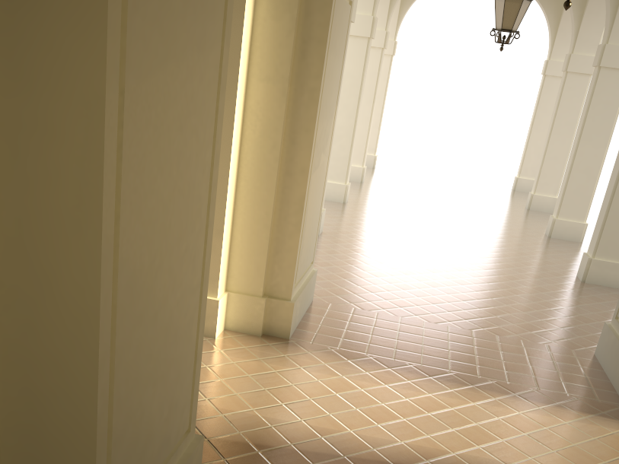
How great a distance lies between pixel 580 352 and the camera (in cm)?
811

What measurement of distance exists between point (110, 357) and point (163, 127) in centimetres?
100

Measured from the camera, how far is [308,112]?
22.2 feet

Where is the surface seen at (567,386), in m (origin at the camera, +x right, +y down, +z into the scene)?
(2.73, 1.62, 7.02)

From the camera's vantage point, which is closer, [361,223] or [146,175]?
[146,175]

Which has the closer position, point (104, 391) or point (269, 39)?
point (104, 391)

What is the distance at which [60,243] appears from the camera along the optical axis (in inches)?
98.2

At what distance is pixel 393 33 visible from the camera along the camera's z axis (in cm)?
2257

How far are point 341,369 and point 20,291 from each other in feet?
14.6

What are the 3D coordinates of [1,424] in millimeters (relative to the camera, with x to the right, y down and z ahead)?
(-1324, 814, 2716)

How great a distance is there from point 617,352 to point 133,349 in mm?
6115

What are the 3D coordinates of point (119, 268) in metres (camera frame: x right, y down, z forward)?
(-0.76, 0.14, 2.64)

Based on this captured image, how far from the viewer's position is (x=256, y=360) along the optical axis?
6504 millimetres

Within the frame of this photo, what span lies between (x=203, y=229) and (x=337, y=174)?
40.7ft

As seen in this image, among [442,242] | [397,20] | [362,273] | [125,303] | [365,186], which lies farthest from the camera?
[397,20]

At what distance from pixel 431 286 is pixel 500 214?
8.11m

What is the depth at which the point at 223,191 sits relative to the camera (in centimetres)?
663

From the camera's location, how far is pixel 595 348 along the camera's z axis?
833 cm

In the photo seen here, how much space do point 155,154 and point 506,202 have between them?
18.1 metres

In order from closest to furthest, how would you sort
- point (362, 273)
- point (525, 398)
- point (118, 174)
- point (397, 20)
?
point (118, 174)
point (525, 398)
point (362, 273)
point (397, 20)

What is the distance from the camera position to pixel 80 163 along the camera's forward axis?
7.93 ft

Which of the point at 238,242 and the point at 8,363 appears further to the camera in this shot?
the point at 238,242

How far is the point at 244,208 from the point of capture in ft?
22.8
